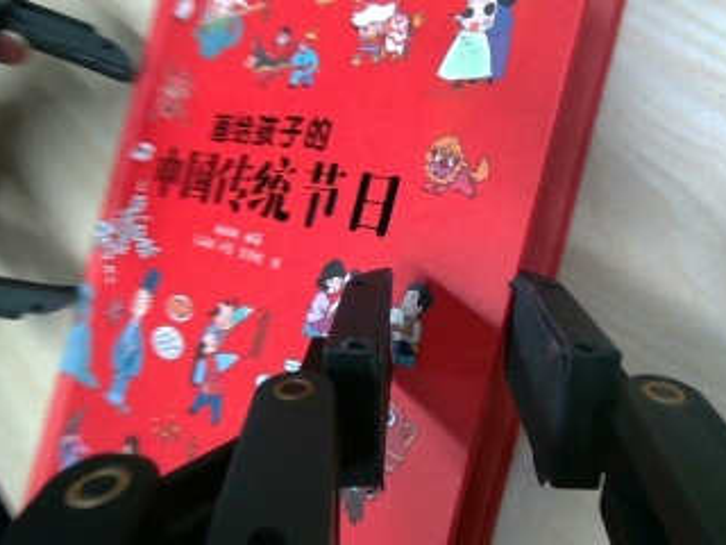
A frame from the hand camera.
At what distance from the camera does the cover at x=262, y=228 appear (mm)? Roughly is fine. 165mm
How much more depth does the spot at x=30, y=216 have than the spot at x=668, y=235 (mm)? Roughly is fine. 106mm
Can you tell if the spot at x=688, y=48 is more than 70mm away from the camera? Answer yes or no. yes
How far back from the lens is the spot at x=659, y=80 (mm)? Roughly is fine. 130mm
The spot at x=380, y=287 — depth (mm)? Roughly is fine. 93mm
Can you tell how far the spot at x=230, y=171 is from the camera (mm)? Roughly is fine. 176mm
